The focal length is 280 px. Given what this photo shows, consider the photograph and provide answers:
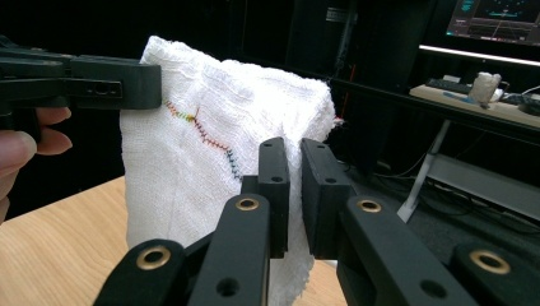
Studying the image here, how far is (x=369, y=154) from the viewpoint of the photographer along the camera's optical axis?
5.279 ft

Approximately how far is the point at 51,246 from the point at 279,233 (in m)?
0.469

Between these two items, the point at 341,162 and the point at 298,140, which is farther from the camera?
the point at 341,162

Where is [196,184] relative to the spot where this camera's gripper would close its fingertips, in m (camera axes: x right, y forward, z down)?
(-0.050, 0.046, 0.009)

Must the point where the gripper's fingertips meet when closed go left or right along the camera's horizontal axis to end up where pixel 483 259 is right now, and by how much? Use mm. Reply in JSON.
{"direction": "right", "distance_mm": 36}

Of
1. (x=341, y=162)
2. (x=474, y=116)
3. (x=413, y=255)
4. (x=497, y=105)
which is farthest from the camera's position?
(x=341, y=162)

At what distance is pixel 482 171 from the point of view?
4.397 feet

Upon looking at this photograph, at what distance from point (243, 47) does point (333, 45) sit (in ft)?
2.360

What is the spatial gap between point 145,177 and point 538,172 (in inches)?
78.16

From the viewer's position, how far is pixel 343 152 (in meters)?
2.125

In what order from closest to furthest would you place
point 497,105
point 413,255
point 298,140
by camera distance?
point 413,255 → point 298,140 → point 497,105

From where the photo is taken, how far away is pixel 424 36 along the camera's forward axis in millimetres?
1325

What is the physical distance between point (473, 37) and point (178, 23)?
1299 mm

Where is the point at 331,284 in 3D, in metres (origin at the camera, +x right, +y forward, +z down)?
(0.089, 0.391, 0.187)

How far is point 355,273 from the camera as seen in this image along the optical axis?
0.072 meters

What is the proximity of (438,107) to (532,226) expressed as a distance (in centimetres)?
133.8

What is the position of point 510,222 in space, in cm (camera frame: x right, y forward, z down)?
(141.9, 161.3, 40.4)

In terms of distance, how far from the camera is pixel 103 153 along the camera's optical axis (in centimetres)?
119.5

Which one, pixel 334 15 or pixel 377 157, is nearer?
pixel 377 157

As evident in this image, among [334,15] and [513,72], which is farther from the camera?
[334,15]

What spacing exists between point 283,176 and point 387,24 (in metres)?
1.737

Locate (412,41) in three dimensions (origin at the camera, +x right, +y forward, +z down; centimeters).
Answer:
(68.8, 132.0, -54.0)

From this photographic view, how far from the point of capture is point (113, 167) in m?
1.253

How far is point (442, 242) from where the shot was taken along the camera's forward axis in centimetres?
140.0

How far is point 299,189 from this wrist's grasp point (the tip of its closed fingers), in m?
0.013

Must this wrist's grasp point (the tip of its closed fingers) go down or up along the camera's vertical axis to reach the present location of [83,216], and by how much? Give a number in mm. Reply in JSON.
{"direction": "down", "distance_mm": 97}

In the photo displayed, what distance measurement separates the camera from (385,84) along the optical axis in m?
1.520
